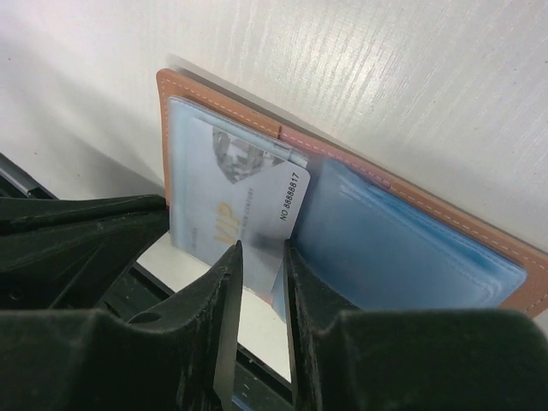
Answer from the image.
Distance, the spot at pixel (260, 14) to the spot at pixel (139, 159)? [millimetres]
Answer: Estimated: 114 mm.
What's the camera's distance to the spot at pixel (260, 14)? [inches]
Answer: That's 4.2 in.
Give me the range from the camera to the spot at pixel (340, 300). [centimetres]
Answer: About 8.6 cm.
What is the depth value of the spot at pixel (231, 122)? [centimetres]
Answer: 12.4 cm.
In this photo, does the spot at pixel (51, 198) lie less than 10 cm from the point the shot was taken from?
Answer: No.
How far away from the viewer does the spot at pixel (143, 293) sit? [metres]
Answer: 0.294 m or so.
